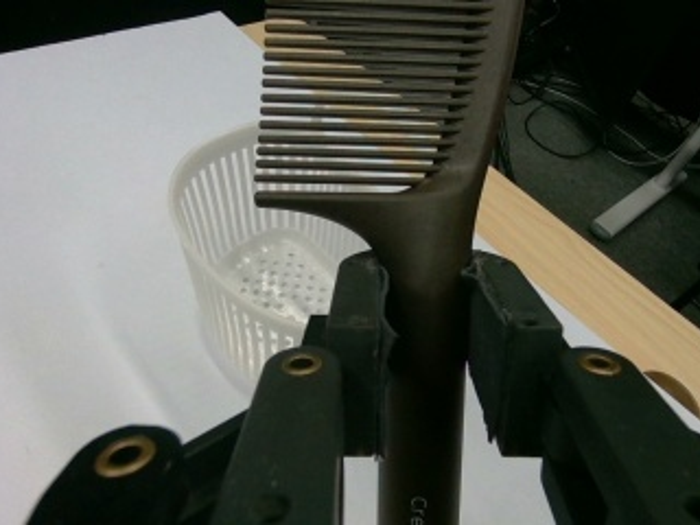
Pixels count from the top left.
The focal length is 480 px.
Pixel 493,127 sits 9.0 centimeters from the camera.
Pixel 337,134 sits 9.3 centimeters from the camera.
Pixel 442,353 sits 9.3 centimeters from the camera.
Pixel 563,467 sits 6.7 centimeters from the camera.
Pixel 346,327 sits 7.3 centimeters from the camera.
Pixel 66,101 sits 39.6 centimeters from the camera.
